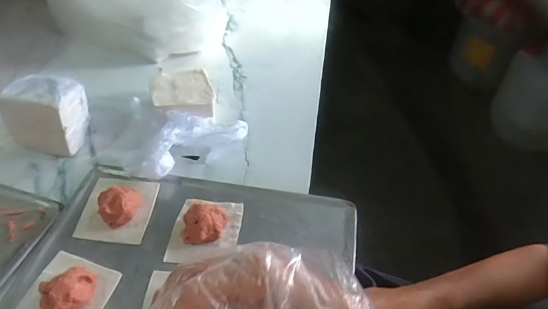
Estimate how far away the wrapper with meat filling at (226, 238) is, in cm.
42.6
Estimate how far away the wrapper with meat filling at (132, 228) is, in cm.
44.5
